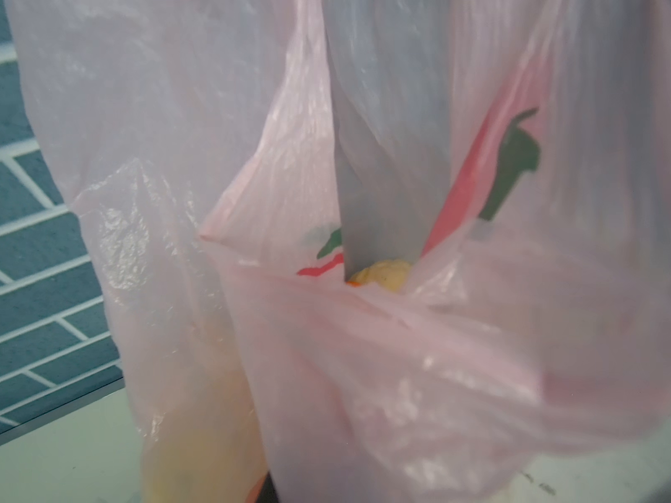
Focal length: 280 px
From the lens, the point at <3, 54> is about 150mm away.
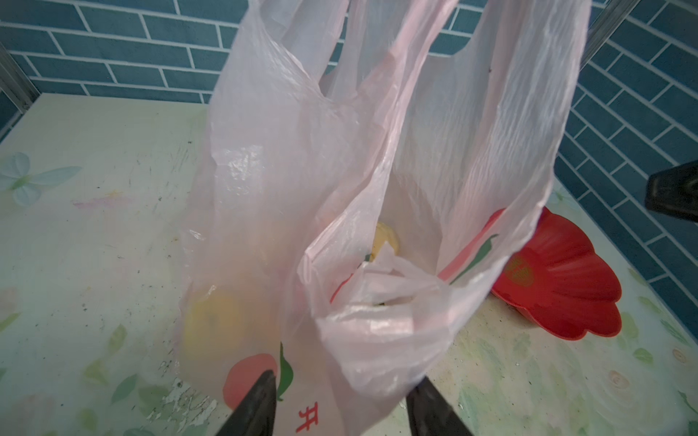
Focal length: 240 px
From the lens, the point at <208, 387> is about 273mm away.
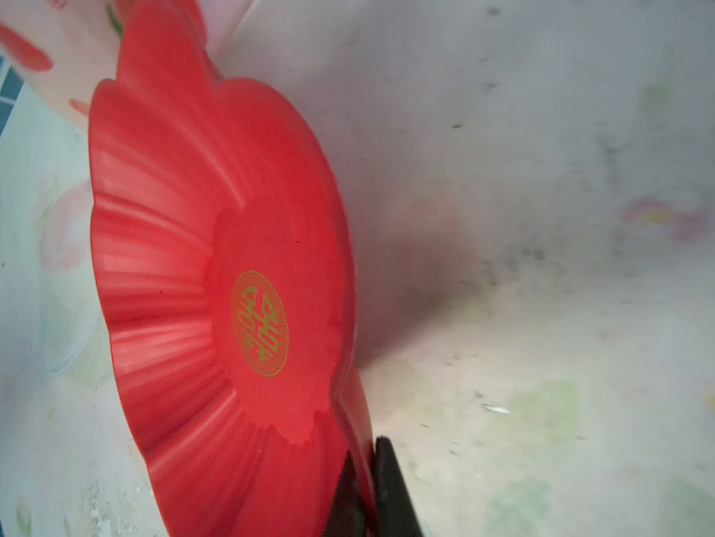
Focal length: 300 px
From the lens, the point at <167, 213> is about 190mm away.
